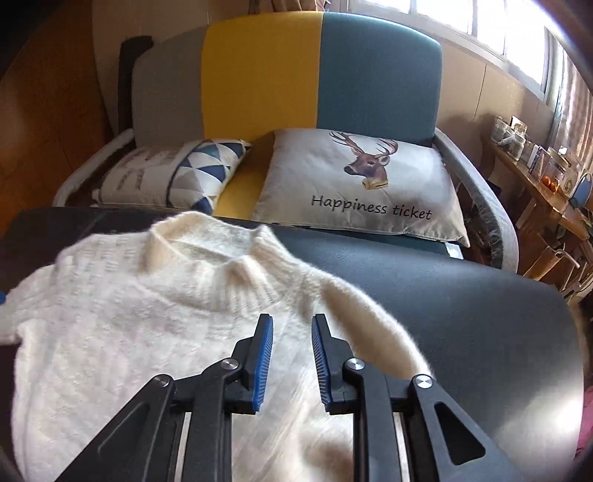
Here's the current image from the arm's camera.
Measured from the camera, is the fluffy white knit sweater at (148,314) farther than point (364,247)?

No

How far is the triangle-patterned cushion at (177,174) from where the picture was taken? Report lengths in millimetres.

Looks like 500 millimetres.

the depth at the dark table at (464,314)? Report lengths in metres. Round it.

Looks like 0.18 metres.

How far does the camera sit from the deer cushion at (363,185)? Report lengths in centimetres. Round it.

The depth is 47 centimetres.

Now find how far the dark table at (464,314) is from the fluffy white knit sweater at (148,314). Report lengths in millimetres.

My estimate is 307 millimetres.

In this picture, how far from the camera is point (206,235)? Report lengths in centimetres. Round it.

Roughly 22 centimetres.

